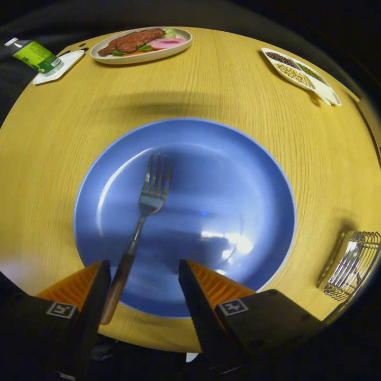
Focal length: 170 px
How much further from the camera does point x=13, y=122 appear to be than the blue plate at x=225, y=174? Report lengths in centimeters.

~3.9 centimetres

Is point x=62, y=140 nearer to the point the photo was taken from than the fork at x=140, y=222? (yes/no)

no

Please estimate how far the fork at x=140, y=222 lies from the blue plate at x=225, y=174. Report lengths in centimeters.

~9.7 centimetres

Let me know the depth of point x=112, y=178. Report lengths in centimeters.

~15.9 centimetres

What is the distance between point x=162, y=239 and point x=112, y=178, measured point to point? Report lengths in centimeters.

~8.5 centimetres

